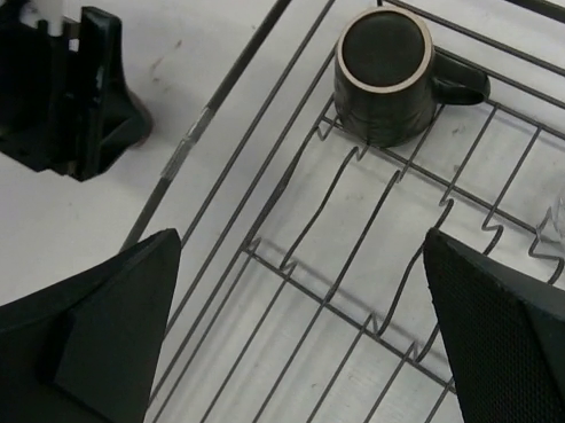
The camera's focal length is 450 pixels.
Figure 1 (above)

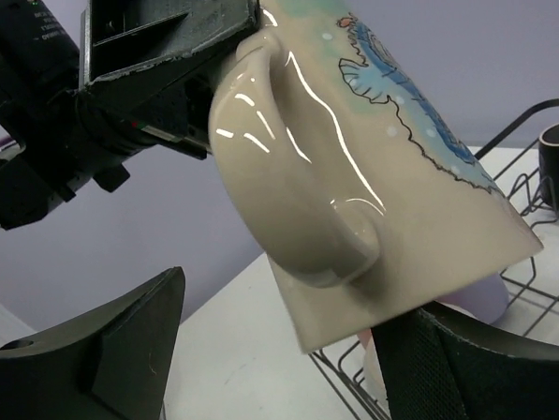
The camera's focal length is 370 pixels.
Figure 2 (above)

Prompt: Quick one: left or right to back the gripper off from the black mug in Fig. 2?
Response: Left

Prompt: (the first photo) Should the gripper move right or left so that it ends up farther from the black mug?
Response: Left

